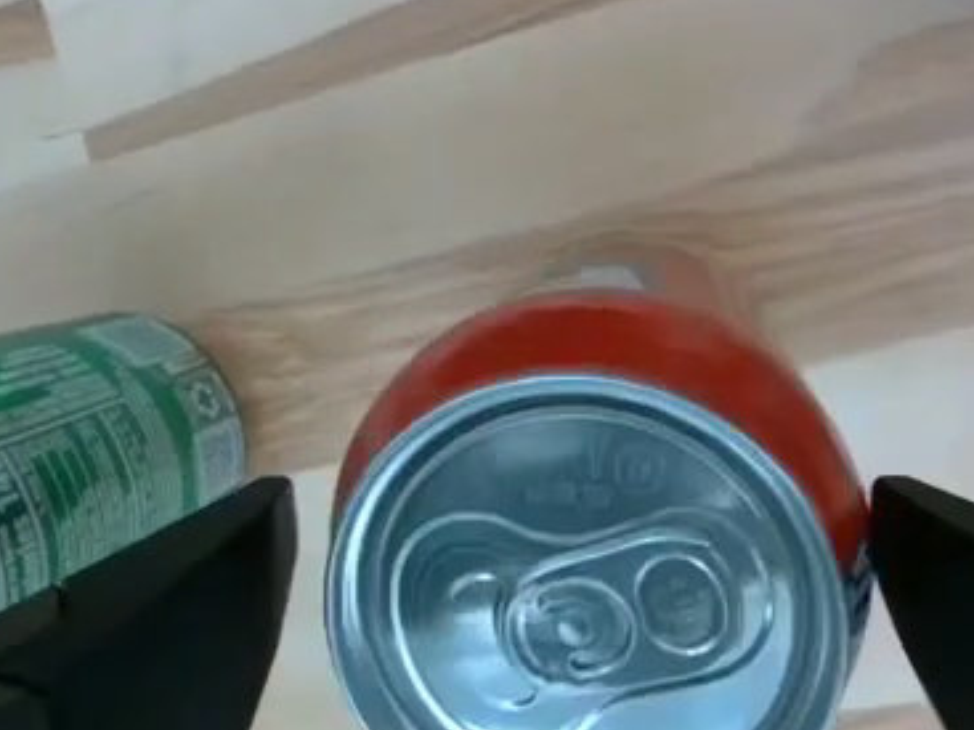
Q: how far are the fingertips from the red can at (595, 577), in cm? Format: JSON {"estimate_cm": 2.2}
